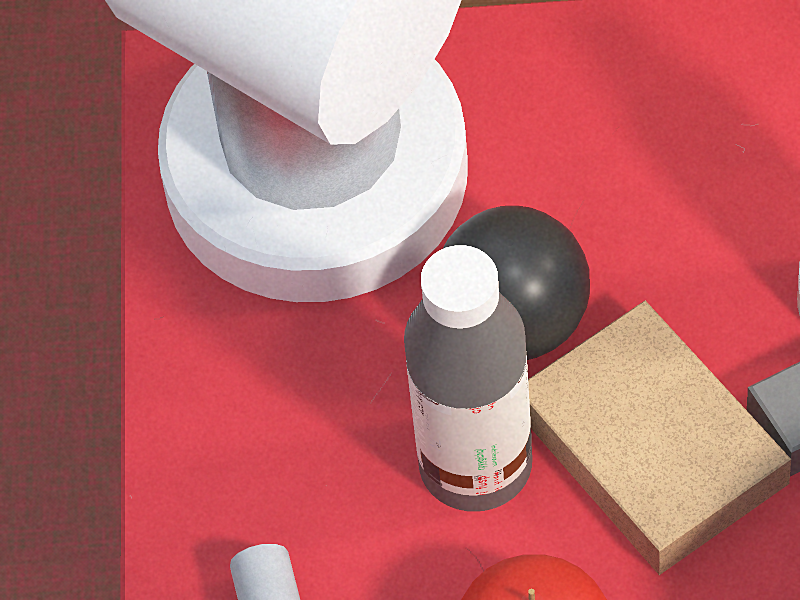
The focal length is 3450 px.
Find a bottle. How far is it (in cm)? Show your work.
Location: (468, 383)
Endpoints: (409, 384), (527, 372)
Span in the image = √((527 - 409)² + (384 - 372)²) = 119 px
Real span ≈ 4.7 cm
Depth = focal length · real span / span in the image = 3450 · 4.7 / 119 = 136.3 cm
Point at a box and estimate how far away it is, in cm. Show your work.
Location: (654, 437)
Endpoints: (576, 347), (731, 524)
Span in the image = √((731 - 576)² + (524 - 347)²) = 235 px
Real span ≈ 10.0 cm
Depth = focal length · real span / span in the image = 3450 · 10.0 / 235 = 146.8 cm
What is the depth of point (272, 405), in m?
1.490
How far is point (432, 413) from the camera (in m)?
1.393
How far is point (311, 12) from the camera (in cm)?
135.2
